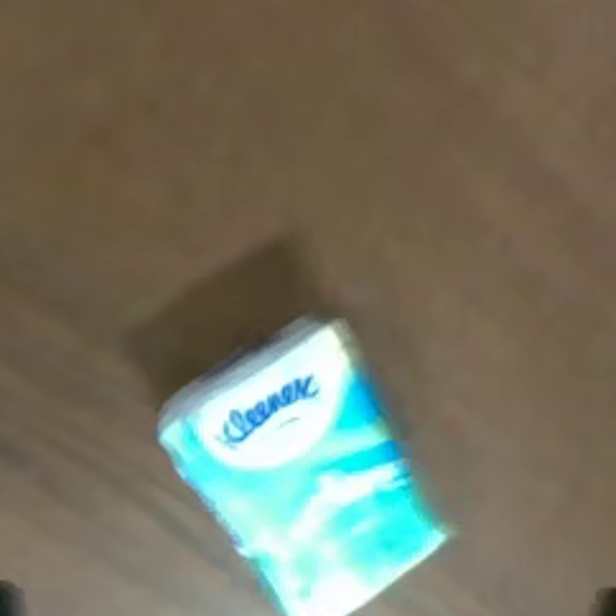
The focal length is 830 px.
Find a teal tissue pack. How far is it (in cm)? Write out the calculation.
Pixel: (273, 431)
Edges: (238, 359), (377, 591)
Apparent span = sqrt((377 - 238)**2 + (591 - 359)**2) = 270 px
Actual span ~ 7.2 cm
Distance = focal length * actual span / apparent span = 830 * 7.2 / 270 = 22.1 cm
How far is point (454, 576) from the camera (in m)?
0.27
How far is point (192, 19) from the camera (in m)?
0.22
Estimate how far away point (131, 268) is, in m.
0.23
